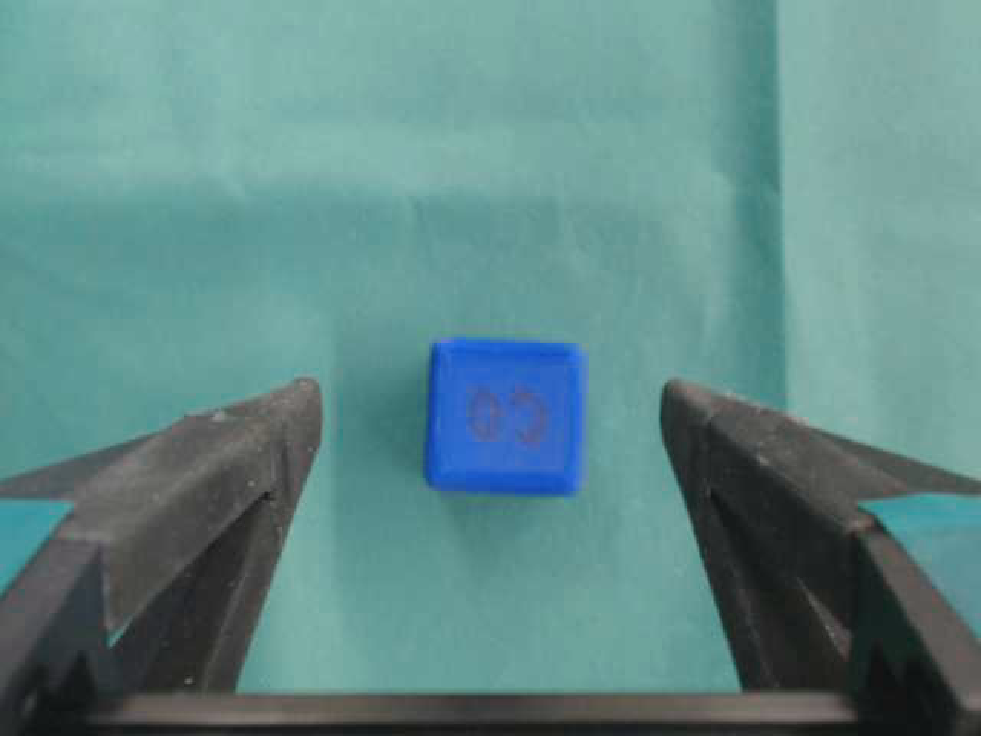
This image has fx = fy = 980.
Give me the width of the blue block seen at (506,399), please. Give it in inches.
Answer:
1.5 inches.
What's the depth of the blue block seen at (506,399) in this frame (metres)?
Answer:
0.241 metres.
